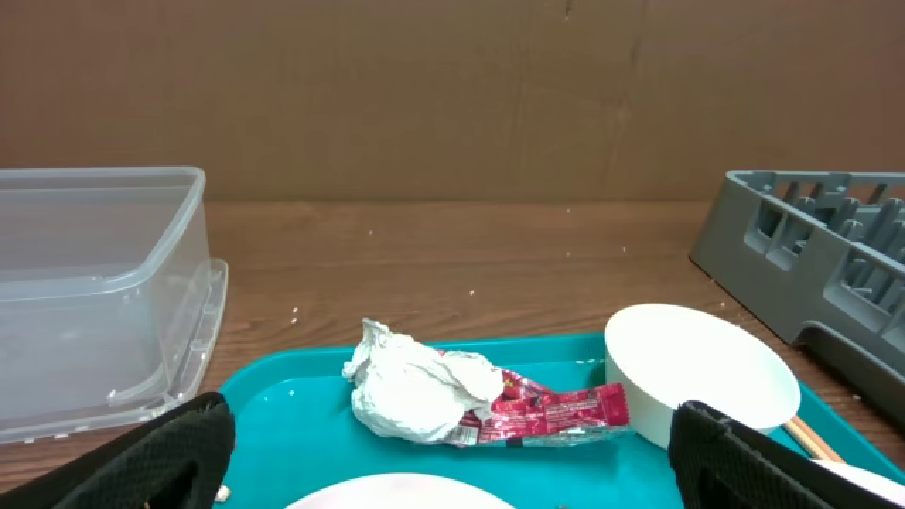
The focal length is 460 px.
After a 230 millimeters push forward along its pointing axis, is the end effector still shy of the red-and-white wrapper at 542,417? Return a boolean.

False

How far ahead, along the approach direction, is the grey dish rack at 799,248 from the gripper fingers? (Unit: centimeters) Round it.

30 centimeters

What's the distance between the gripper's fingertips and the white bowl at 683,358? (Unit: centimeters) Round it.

27 centimeters

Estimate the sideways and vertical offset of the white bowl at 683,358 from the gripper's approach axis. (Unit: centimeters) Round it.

Right: 16 centimeters, down: 13 centimeters

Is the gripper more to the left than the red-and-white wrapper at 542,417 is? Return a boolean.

True

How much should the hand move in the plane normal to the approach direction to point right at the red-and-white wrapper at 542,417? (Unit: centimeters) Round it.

Right: 5 centimeters, down: 14 centimeters

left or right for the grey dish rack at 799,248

Right

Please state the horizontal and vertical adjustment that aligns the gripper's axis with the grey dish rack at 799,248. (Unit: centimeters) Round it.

Right: 31 centimeters, down: 10 centimeters

